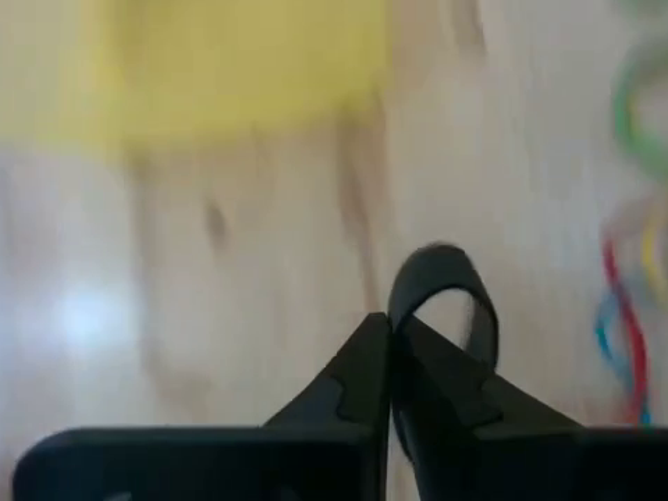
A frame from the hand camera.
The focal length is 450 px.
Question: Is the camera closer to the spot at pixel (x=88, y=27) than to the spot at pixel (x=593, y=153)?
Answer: No.

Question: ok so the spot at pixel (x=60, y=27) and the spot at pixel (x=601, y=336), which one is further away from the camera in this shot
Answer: spot at pixel (x=60, y=27)

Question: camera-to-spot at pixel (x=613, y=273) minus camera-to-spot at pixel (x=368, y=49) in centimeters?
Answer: -4.2

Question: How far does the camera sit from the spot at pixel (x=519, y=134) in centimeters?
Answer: 16.6

